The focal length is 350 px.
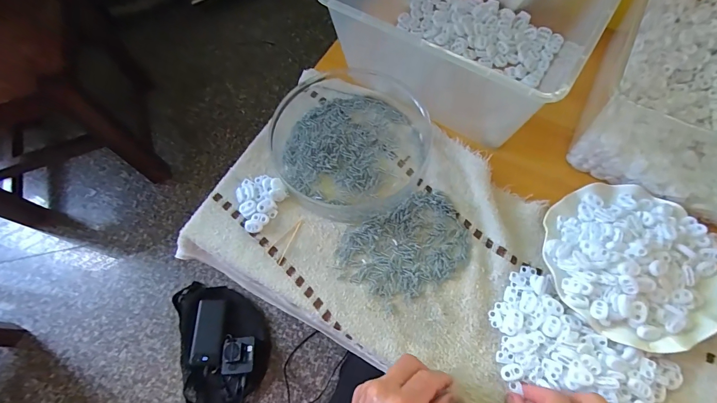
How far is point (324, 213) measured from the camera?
0.440 metres

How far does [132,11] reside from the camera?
1145 mm

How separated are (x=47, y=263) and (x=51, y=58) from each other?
1.782ft

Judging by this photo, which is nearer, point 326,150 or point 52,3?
point 326,150

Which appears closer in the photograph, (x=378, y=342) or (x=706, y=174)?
(x=378, y=342)

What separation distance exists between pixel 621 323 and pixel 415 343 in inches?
8.38

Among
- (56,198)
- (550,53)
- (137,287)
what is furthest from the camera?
(56,198)

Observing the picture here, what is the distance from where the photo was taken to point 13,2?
0.645 metres

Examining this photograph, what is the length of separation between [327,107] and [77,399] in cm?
89.8

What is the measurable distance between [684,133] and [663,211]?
12.2 centimetres

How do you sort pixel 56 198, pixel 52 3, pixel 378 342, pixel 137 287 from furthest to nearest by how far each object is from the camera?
pixel 56 198 → pixel 137 287 → pixel 52 3 → pixel 378 342

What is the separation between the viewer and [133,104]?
1.010 m

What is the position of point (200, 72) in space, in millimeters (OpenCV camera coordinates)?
(-535, -436, 1185)

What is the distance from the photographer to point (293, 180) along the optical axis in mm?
453

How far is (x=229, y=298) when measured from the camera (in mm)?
882

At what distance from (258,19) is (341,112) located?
0.968 meters

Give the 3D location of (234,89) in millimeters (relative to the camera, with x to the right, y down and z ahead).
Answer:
(-416, -376, 1179)

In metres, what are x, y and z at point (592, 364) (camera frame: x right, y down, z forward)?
(0.231, 0.161, 0.346)

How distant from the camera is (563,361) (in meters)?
0.351

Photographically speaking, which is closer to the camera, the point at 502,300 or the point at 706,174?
the point at 502,300

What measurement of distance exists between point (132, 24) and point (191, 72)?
0.230 meters

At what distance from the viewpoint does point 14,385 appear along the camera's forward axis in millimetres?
829

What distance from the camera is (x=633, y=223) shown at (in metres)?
0.391
